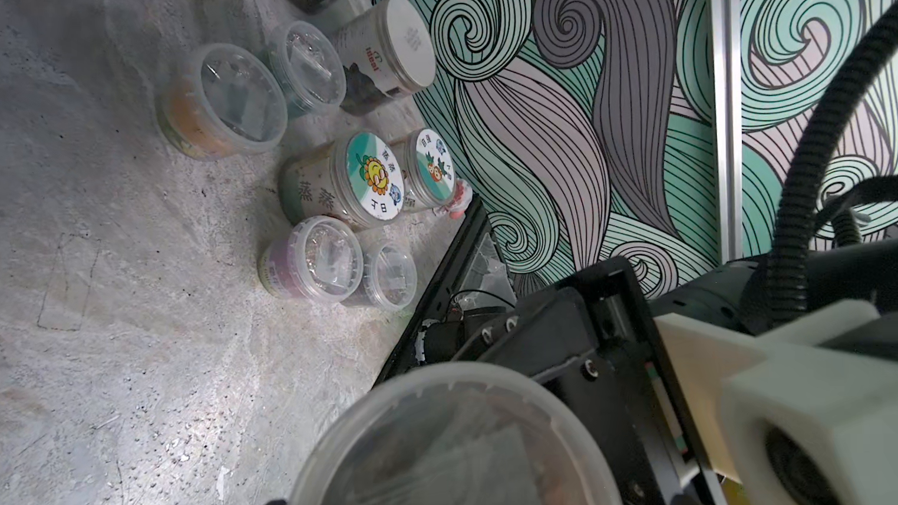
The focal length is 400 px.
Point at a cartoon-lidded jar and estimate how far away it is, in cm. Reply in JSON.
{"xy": [346, 181], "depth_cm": 33.5}
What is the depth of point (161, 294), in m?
0.278
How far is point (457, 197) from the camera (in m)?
0.563
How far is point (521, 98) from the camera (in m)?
0.609
